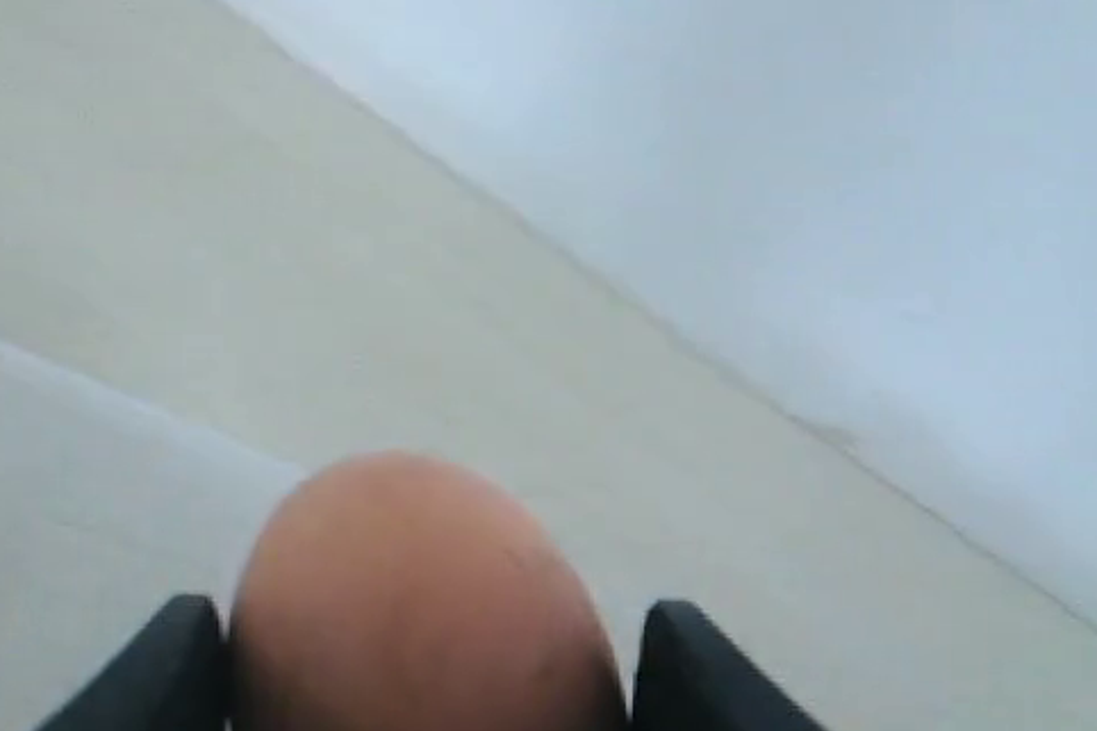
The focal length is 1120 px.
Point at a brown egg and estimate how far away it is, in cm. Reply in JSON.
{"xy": [433, 720], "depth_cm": 10.7}
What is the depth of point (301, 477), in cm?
36.5
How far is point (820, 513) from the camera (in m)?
0.418
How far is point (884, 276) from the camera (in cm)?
39.7
